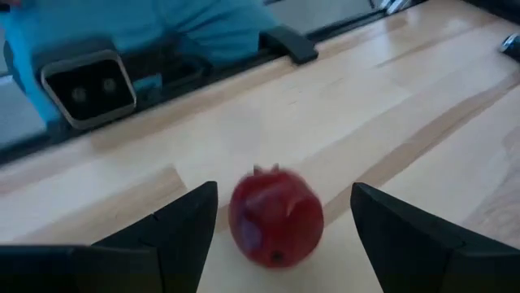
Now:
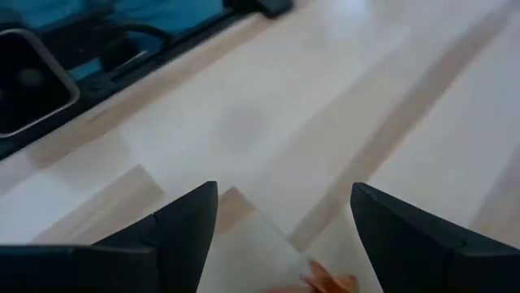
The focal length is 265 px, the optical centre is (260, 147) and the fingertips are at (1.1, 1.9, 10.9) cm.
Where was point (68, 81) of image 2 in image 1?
[131, 91]
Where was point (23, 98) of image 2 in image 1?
[98, 98]
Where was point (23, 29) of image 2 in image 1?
[114, 52]
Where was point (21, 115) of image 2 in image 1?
[92, 109]
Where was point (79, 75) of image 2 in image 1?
[136, 87]
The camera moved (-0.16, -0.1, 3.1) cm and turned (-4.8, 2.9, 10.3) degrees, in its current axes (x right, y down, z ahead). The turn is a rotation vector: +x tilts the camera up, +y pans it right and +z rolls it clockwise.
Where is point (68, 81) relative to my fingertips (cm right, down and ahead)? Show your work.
Match in image 1: (131, 91)
Lens distortion: small
Corrected for the turn = (131, 91) rotated by (4.8, -2.9, -10.3) degrees = (101, 92)
Shift in x = 101 - 68 = 33 px
Pixels from centre = 101 - 260 = -159 px
Depth = (focal length × move right - pixels from centre × move ahead) / shift = (265 × (-0.16) - (-159) × 3.1) / 33 = (-42.4 - (-492.9)) / 33 = 450.5 / 33 = 13.7 cm
Right of the camera = (x - centre x) × depth / focal length = (68 - 260) × 13.7 / 265 = -9.9 cm
Down from the camera = (y - centre y) × depth / focal length = (81 - 147) × 13.7 / 265 = -3.4 cm
From the fingertips = (right, down, depth) - fingertips = (-9.9, -3.4, 13.7) - (1.1, 1.9, 10.9) = (-11.0, -5.3, 2.8) cm
Between the fingers? no
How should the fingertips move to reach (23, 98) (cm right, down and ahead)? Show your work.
Match in image 1: (98, 98)
Lens distortion: small
Corrected for the turn = (98, 98) rotated by (4.8, -2.9, -10.3) degrees = (68, 105)
Shift in x = 68 - 23 = 45 px
Pixels from centre = 68 - 260 = -192 px
Depth = (focal length × move right - pixels from centre × move ahead) / shift = (265 × (-0.16) - (-192) × 3.1) / 45 = (-42.4 - (-595.2)) / 45 = 552.8 / 45 = 12.3 cm
Right of the camera = (x - centre x) × depth / focal length = (23 - 260) × 12.3 / 265 = -11.0 cm
Down from the camera = (y - centre y) × depth / focal length = (98 - 147) × 12.3 / 265 = -2.3 cm
From the fingertips = (right, down, depth) - fingertips = (-11.0, -2.3, 12.3) - (1.1, 1.9, 10.9) = (-12.1, -4.2, 1.4) cm
Between the fingers? no
